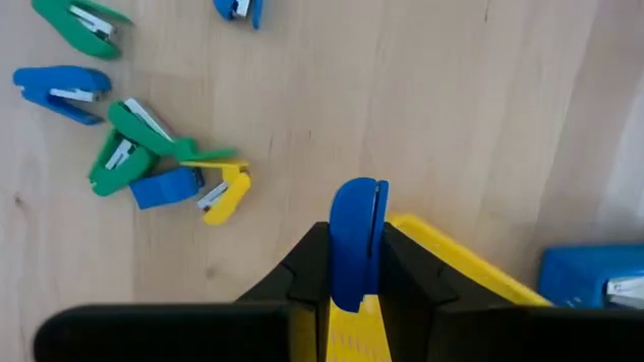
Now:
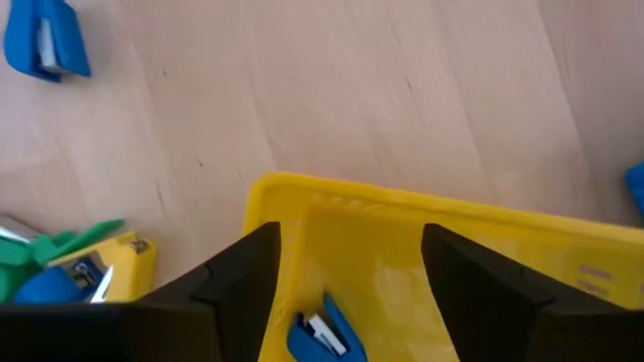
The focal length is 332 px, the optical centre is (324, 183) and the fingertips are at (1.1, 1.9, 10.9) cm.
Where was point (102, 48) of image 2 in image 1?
[274, 13]
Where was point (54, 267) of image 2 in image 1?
[187, 168]
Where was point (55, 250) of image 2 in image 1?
[191, 155]
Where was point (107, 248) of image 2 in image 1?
[229, 170]
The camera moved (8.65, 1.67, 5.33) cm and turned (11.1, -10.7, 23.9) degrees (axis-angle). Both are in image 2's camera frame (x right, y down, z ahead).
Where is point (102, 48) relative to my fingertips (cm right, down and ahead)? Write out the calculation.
Same point in image 1: (274, 13)
Lens distortion: small
With the camera's turn undone = (274, 13) rotated by (-11.1, 10.7, -23.9) degrees = (290, 108)
Disparity in x = 290 - 102 = 188 px
Pixels from centre = 290 - 324 = -34 px
Depth = (focal length * move right - pixels from centre * move ahead) / disparity = (332 * 8.65 - (-34) * 5.33) / 188 = (2871.8 - (-181.22)) / 188 = 3053.02 / 188 = 16.2 cm
Right of the camera: about -11.0 cm
Down from the camera: about -6.7 cm
From the fingertips = (right, down, depth) - fingertips = (-11.0, -6.7, 16.2) - (1.1, 1.9, 10.9) = (-12.1, -8.6, 5.3) cm
Between the fingers? no
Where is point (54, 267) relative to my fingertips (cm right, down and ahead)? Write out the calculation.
Same point in image 1: (187, 168)
Lens distortion: small
With the camera's turn undone = (187, 168) rotated by (-11.1, 10.7, -23.9) degrees = (270, 273)
Disparity in x = 270 - 54 = 216 px
Pixels from centre = 270 - 324 = -54 px
Depth = (focal length * move right - pixels from centre * move ahead) / disparity = (332 * 8.65 - (-54) * 5.33) / 216 = (2871.8 - (-287.82)) / 216 = 3159.62 / 216 = 14.6 cm
Right of the camera: about -12.0 cm
Down from the camera: about 3.8 cm
From the fingertips = (right, down, depth) - fingertips = (-12.0, 3.8, 14.6) - (1.1, 1.9, 10.9) = (-13.1, 1.9, 3.7) cm
Between the fingers? no
